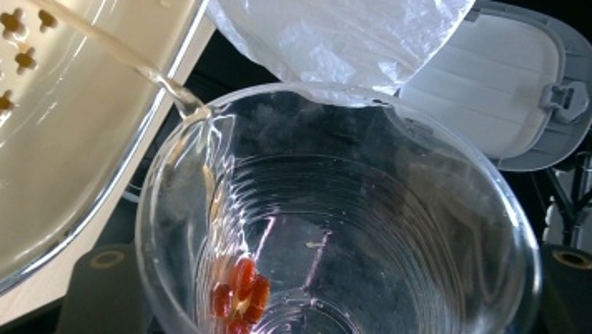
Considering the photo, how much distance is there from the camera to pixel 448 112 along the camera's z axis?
40.6cm

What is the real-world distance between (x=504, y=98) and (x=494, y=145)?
0.179 ft

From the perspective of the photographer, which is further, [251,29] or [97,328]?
[251,29]

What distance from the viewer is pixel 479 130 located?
1.315 feet

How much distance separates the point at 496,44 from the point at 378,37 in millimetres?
248

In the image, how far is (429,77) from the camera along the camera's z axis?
41.3 cm

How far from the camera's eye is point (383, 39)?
0.245m

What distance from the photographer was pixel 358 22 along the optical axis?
24.2 cm

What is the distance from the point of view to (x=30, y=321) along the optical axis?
0.064 metres

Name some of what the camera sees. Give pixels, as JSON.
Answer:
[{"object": "strainer", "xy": [37, 133]}]

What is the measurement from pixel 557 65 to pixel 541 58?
19mm

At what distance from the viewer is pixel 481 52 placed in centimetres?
41.5

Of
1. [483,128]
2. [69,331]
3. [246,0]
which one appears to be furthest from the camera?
[483,128]

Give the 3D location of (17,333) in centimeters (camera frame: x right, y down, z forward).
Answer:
(-5.1, 3.0, 6.3)

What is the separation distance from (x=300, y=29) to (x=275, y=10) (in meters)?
0.022

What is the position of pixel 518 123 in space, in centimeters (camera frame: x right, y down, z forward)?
(24.2, -4.7, 40.0)

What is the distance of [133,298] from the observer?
0.061 meters
